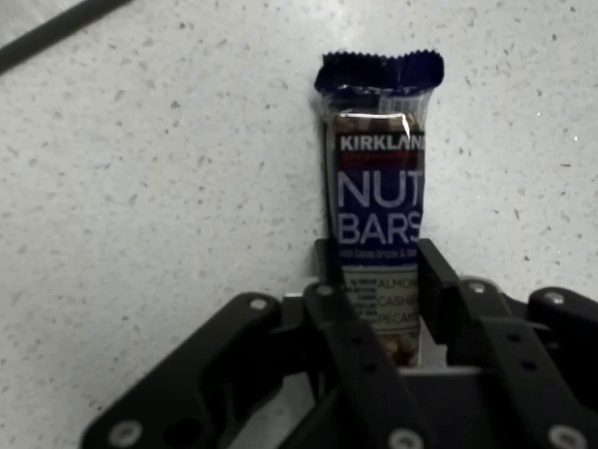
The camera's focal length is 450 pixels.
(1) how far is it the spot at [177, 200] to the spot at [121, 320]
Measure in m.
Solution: 0.049 m
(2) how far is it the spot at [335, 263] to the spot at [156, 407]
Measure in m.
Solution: 0.081 m
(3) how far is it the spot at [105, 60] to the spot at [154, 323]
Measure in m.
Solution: 0.096 m
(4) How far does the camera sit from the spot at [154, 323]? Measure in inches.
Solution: 6.7 in
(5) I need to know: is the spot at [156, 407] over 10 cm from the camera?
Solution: no
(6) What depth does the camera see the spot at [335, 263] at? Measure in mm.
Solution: 153 mm
